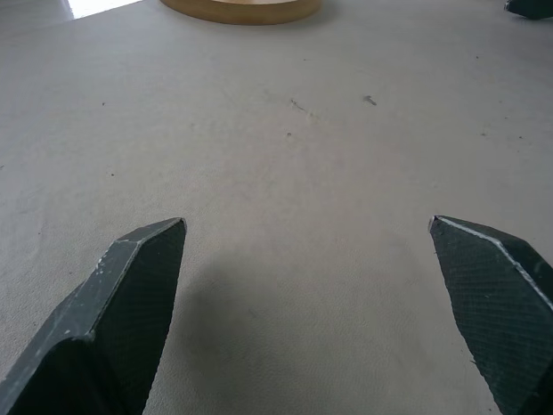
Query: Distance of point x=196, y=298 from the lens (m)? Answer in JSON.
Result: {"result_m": 0.103}
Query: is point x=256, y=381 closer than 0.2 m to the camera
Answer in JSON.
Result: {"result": true}
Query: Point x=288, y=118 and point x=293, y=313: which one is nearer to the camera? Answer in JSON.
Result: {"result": "point x=293, y=313"}
